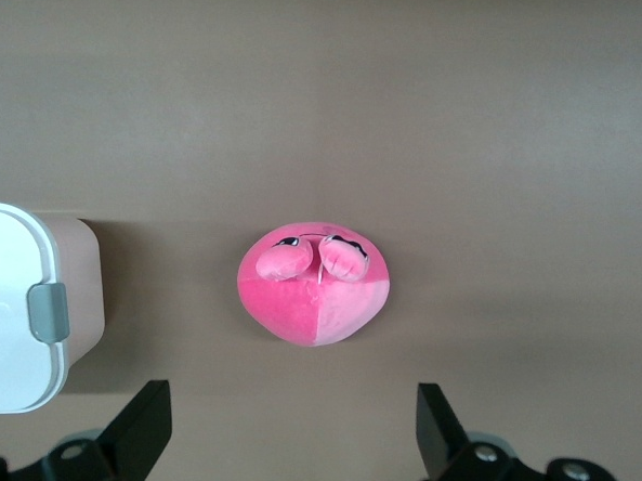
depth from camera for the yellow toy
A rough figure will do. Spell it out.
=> Not in frame.
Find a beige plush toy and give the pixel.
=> No beige plush toy in this image.
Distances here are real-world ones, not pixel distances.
how far apart point (304,95) and point (161,48)
A rough figure will do. Spell it out.
=> Eight inches.
I'm wondering how far point (173,303) is from point (305,477). A rough figure will do. Spell it out.
=> Thirteen inches.
Which is more close to camera, the toy or point (211,387)?
=> The toy.
